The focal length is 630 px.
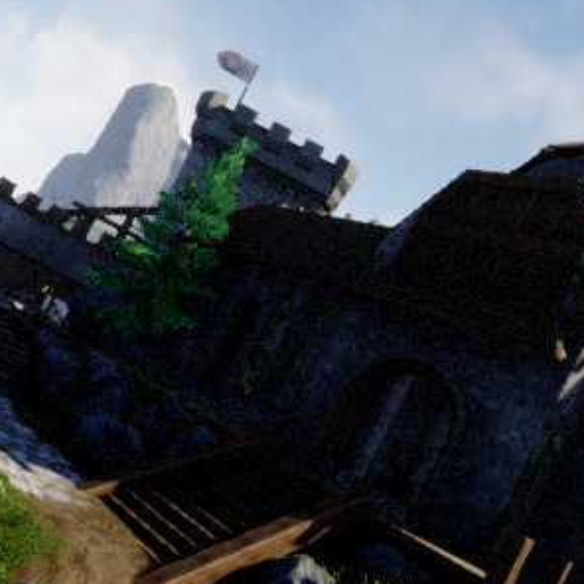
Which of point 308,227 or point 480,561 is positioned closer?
point 480,561

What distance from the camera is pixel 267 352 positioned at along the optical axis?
22.6 m

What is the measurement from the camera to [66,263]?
44.1 metres

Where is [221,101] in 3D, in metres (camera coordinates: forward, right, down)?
(44.91, -5.04, -12.59)

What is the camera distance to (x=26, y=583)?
7.45m

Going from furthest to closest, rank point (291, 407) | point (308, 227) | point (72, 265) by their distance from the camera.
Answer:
point (72, 265)
point (308, 227)
point (291, 407)

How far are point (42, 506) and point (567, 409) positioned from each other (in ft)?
37.1

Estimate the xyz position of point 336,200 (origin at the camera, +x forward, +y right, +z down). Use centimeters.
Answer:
(4517, 278, -596)

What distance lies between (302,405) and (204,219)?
345 inches

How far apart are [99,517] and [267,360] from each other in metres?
12.6

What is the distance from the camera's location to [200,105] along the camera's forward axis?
44722 millimetres

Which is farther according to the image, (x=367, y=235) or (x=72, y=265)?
(x=72, y=265)

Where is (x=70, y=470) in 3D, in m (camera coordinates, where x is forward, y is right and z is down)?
(12.01, -4.51, 3.63)

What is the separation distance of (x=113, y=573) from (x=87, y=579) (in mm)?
514

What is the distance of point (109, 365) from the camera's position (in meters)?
16.4

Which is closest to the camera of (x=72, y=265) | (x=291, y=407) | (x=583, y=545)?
(x=583, y=545)

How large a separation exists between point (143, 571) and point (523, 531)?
10221mm

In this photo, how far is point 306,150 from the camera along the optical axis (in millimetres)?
44566

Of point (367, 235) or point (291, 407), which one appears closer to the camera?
point (291, 407)

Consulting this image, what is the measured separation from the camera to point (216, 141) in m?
44.5

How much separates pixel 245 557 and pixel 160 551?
1.46 m

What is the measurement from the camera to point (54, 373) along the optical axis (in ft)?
57.2

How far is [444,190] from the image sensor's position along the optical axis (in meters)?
18.1
